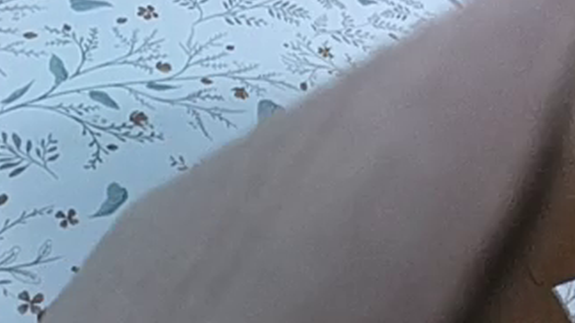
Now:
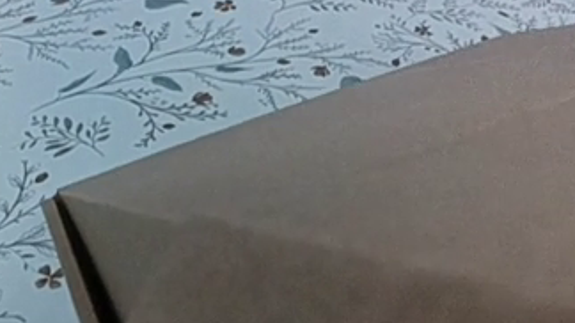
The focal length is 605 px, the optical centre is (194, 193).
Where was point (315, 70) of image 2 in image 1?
[234, 91]
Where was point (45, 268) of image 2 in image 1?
[24, 294]
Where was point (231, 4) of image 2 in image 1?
[153, 11]
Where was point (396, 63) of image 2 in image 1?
[304, 86]
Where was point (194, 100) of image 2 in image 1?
[131, 119]
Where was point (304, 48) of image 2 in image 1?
[223, 67]
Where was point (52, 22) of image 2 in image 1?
out of view
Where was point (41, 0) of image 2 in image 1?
out of view
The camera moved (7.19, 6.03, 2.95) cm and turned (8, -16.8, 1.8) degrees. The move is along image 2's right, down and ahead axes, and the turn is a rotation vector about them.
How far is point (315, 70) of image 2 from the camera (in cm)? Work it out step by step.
Match in image 1: (234, 91)
Lens distortion: small
With the camera's turn undone = (234, 91) rotated by (-8, 16.8, -1.8) degrees = (417, 169)
Disparity in x = 417 - 315 = 102 px
Pixels from centre = 417 - 194 = 223 px
Depth = (focal length × move right - pixels from centre × move ahead) / disparity = (605 × 7.19 - 223 × 2.95) / 102 = (4349.95 - 657.85) / 102 = 3692.1 / 102 = 36.2 cm
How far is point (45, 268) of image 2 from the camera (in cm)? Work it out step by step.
Match in image 1: (24, 294)
Lens distortion: too large to triangulate
Depth by eye ≈ 26.9 cm
